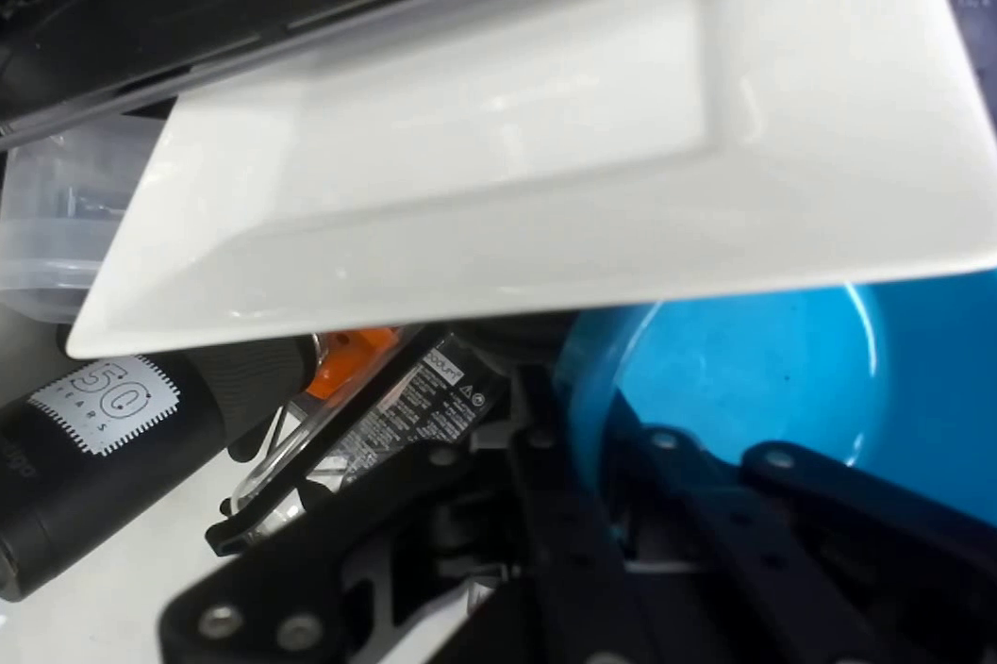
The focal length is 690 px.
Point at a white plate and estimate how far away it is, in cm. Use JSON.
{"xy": [541, 146], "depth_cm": 14.8}
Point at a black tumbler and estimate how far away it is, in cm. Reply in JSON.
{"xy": [51, 472], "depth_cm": 28.6}
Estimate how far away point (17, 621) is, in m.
0.337
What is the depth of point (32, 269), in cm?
22.6
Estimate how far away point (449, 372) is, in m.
0.335
